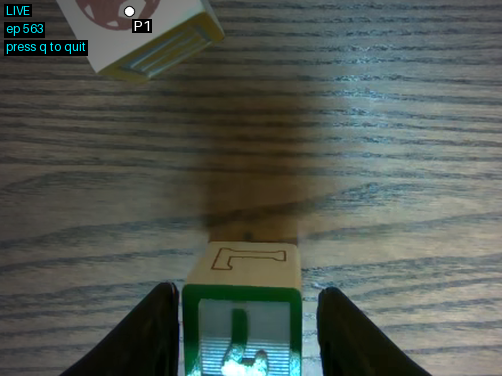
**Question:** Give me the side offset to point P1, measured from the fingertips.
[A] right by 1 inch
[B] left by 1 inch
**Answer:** [B] left by 1 inch

